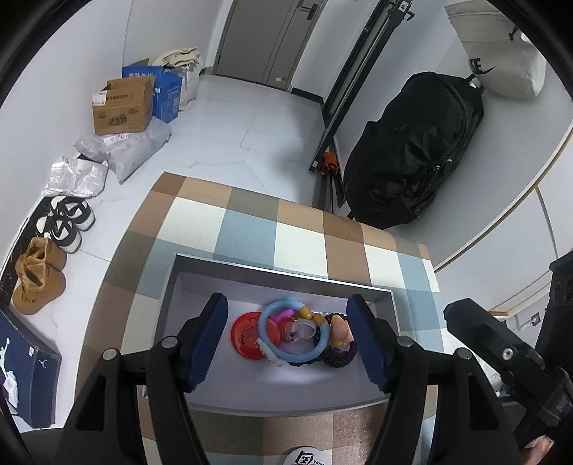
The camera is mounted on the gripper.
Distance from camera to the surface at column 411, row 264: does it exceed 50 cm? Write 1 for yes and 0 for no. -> 0
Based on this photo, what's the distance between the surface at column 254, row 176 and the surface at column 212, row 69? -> 179.6 cm
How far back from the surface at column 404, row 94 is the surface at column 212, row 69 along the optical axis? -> 129.7 cm
